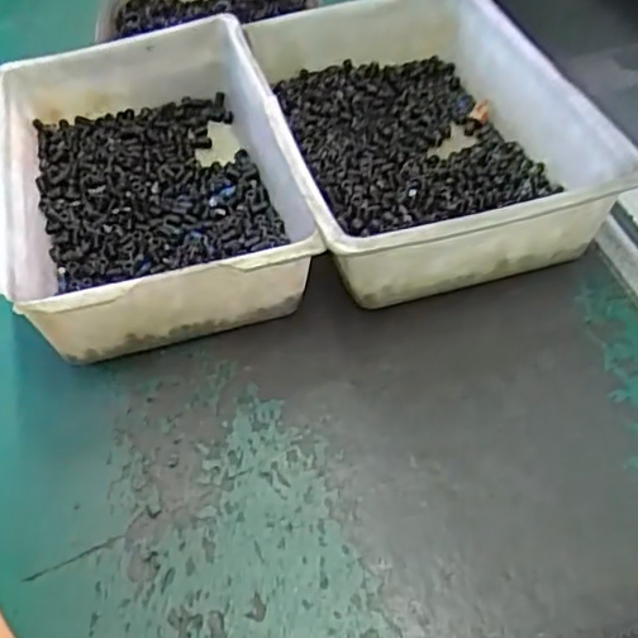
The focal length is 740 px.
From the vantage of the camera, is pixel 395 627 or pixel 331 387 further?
pixel 331 387

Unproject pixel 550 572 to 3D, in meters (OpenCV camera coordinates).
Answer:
(0.081, 0.089, 0.257)

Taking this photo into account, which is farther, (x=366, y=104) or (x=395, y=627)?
(x=366, y=104)

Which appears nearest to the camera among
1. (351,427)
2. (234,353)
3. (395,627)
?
(395,627)

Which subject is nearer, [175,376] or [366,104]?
[175,376]

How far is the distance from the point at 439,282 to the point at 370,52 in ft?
0.564

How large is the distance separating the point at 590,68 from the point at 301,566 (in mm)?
345

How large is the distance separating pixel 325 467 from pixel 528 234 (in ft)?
0.431

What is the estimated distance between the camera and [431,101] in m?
0.420

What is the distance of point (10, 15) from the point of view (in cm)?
92.9

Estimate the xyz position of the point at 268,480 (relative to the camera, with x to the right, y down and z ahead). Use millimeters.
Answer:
(-20, 64, 288)

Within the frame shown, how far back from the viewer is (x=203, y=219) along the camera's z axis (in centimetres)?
37.8

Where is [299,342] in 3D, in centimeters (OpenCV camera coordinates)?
(-0.9, 1.1, 33.3)

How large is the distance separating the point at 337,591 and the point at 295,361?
105mm

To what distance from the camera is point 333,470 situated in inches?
11.37

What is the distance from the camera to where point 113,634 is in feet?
0.827

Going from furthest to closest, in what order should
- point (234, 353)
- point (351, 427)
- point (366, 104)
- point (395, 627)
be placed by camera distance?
1. point (366, 104)
2. point (234, 353)
3. point (351, 427)
4. point (395, 627)

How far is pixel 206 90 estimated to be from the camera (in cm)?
44.1

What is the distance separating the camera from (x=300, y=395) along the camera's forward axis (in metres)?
0.313

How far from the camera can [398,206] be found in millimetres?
355

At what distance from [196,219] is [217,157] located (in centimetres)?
5.1

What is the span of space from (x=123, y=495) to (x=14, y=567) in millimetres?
47

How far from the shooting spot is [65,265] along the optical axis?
36.5cm
